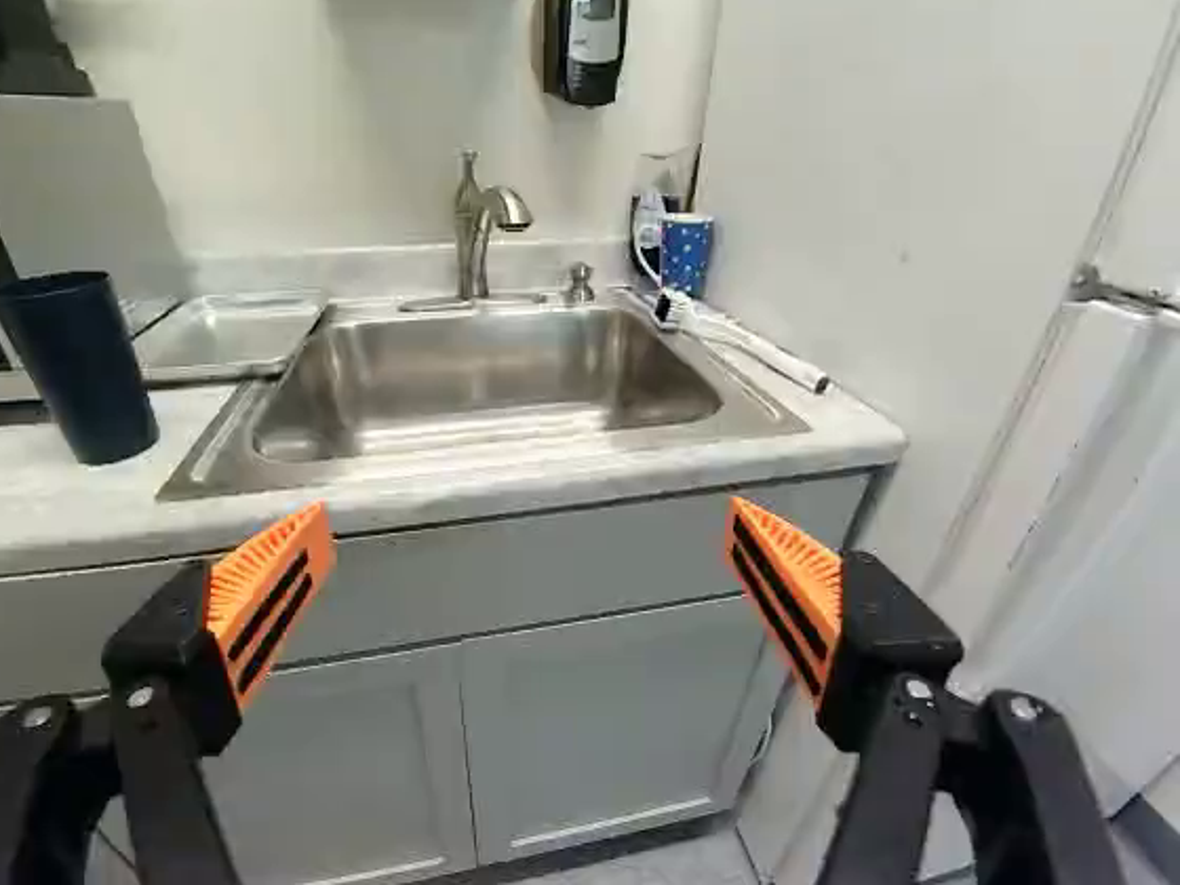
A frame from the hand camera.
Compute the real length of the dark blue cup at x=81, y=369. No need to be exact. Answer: 17 cm
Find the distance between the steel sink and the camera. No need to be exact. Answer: 83 cm
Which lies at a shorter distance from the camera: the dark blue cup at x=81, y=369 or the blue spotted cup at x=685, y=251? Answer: the dark blue cup
